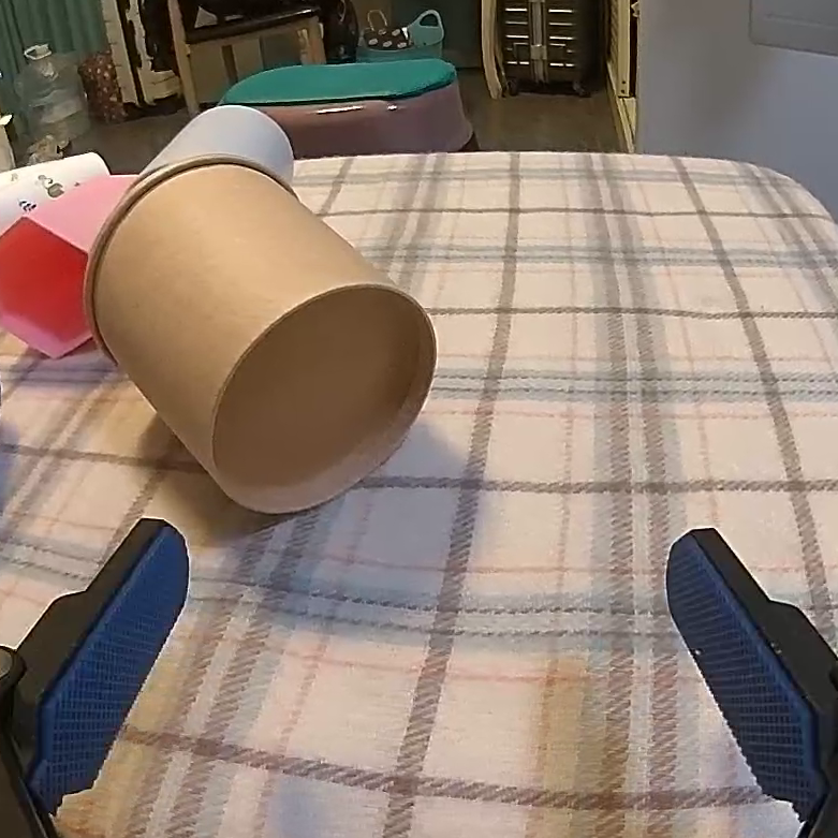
**Question:** Depth to the brown paper cup at (x=283, y=359), please.
1) 84 mm
2) 156 mm
**Answer:** 2) 156 mm

**Question:** To grasp the brown paper cup at (x=283, y=359), what opening width is needed?
1) 295 mm
2) 33 mm
3) 69 mm
4) 143 mm
**Answer:** 3) 69 mm

**Question:** What's the depth of the plaid blanket at (x=427, y=728) in this frame?
1) 132 mm
2) 529 mm
3) 264 mm
4) 66 mm
**Answer:** 1) 132 mm

